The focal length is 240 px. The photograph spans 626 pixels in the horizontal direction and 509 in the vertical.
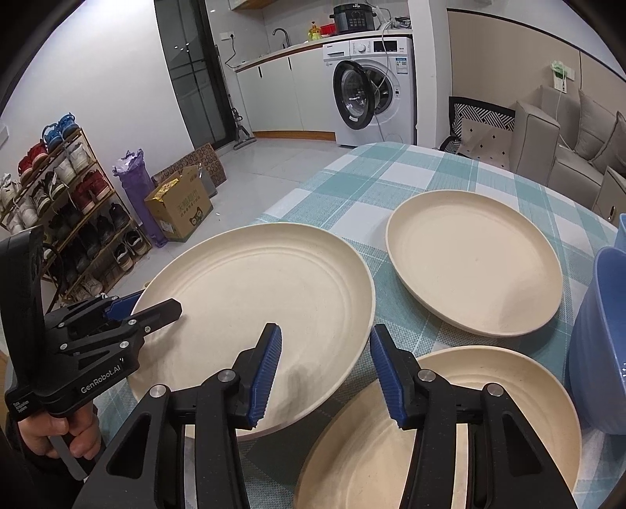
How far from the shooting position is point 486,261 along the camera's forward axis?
208 millimetres

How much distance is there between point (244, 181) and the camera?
150.8 centimetres

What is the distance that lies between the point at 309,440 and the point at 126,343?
0.445ft

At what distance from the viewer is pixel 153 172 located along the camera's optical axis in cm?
117.7

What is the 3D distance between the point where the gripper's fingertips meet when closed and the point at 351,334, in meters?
0.026

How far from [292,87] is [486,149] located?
165.4 centimetres

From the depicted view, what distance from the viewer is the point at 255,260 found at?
0.221 metres

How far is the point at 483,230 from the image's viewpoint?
229 millimetres

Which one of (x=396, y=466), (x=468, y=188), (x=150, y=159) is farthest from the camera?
(x=150, y=159)

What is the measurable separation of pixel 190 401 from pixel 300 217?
26.2cm

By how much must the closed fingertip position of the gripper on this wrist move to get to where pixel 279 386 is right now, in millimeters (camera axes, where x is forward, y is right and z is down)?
(7, -30, 36)

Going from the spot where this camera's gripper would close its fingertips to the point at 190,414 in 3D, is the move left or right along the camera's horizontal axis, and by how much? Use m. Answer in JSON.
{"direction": "left", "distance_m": 0.047}

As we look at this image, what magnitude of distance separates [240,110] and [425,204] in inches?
101.61

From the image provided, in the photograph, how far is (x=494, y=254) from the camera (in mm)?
212

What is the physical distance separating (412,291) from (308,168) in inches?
58.41

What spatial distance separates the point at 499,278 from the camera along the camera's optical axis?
0.626 ft

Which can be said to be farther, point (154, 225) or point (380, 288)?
point (154, 225)

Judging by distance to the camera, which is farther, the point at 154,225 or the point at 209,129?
the point at 209,129

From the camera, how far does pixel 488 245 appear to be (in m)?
0.220

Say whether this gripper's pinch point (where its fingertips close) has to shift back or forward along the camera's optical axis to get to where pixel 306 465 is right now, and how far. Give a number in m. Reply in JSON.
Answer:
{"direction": "back", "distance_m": 0.032}

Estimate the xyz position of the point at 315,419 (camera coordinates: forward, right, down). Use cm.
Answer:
(14.1, -0.6, 10.2)

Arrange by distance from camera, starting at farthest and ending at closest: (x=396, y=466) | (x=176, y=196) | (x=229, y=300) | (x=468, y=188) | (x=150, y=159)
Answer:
(x=150, y=159), (x=176, y=196), (x=468, y=188), (x=229, y=300), (x=396, y=466)

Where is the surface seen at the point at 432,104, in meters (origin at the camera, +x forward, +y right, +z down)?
(1.063, 0.641, -0.984)

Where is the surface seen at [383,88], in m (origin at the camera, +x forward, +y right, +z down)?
(1.119, 0.358, -1.112)

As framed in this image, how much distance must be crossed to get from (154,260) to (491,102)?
8.133 ft

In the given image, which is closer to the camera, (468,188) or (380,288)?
(380,288)

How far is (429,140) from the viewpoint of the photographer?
49.55 inches
